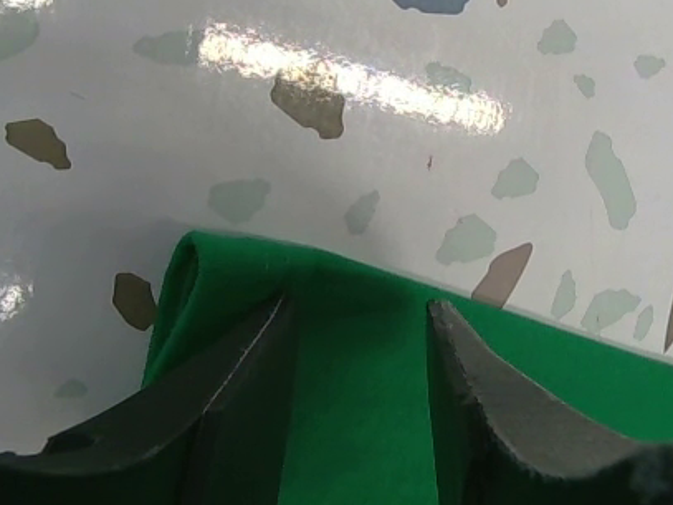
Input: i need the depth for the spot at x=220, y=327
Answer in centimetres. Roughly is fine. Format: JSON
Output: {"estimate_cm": 15}
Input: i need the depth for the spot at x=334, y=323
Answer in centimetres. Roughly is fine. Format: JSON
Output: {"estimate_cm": 16}
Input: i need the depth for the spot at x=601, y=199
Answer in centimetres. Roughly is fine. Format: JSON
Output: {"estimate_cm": 18}
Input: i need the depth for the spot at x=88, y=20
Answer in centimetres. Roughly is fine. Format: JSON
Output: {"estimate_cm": 12}
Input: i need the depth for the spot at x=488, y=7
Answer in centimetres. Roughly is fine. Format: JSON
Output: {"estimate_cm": 15}
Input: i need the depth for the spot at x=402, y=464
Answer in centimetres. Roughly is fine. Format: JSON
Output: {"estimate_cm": 18}
